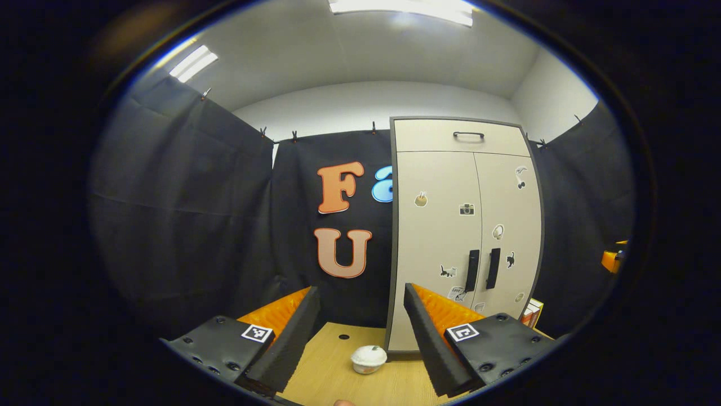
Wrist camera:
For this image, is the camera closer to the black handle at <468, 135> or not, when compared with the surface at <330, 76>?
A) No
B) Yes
B
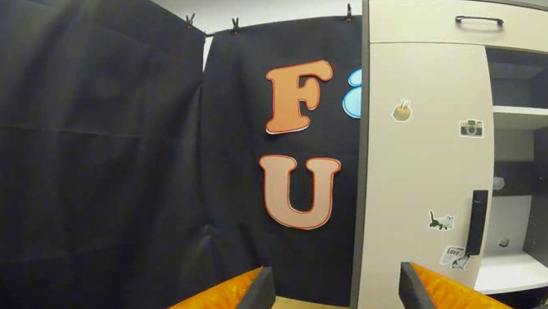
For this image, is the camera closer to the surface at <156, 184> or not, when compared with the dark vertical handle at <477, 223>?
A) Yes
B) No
B
